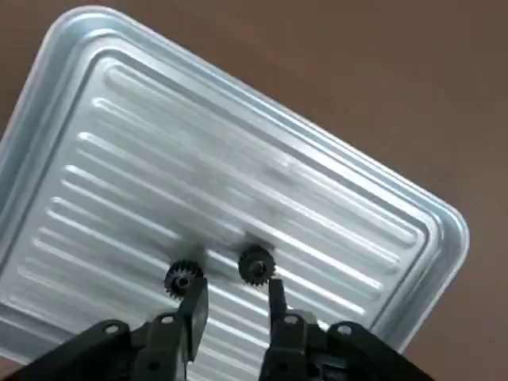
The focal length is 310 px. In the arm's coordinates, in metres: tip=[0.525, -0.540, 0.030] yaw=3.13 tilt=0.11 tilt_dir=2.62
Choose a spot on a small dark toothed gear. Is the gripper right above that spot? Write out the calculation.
Small dark toothed gear: at (184, 270)
Going straight down, the gripper lands at: (238, 276)
Error right in the picture ≈ -0.030 m
Error up in the picture ≈ 0.005 m
Picture right, in the arm's axes = (cos(yaw), sin(yaw)) = (cos(3.13), sin(3.13)) = (-1.000, 0.012)
Picture up, in the arm's axes = (-sin(yaw), cos(yaw)) = (-0.012, -1.000)
Move = error right × picture right + error up × picture up = -0.030 × (-1.000, 0.012) + 0.005 × (-0.012, -1.000) = (0.030, -0.005) m
New position = tip + move = (0.525, -0.540) + (0.030, -0.005) = (0.555, -0.545) m
Distance to move = √(0.030² + (-0.005)²) = 0.030 m
Lined up (within 0.02 m)? 0.030 ≥ 0.02, so no
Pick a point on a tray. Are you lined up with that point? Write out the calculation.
Tray: at (140, 154)
Going straight down, the gripper lands at: (238, 276)
Error right in the picture ≈ -0.053 m
Error up in the picture ≈ 0.069 m
Picture right, in the arm's axes = (cos(yaw), sin(yaw)) = (cos(3.13), sin(3.13)) = (-1.000, 0.012)
Picture up, in the arm's axes = (-sin(yaw), cos(yaw)) = (-0.012, -1.000)
Move = error right × picture right + error up × picture up = -0.053 × (-1.000, 0.012) + 0.069 × (-0.012, -1.000) = (0.052, -0.070) m
New position = tip + move = (0.525, -0.540) + (0.052, -0.070) = (0.577, -0.610) m
Distance to move = √(0.052² + (-0.070)²) = 0.087 m
Lined up (within 0.02 m)? 0.087 ≥ 0.02, so no
